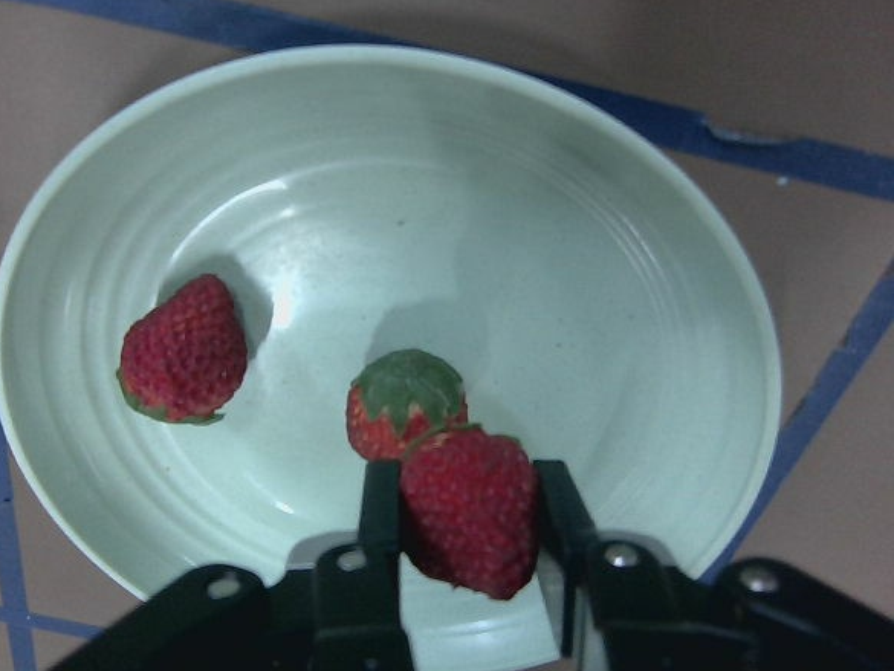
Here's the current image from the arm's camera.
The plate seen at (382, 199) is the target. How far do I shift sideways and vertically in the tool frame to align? 20 millimeters left, 66 millimeters up
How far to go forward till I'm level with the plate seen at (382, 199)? 21 millimeters
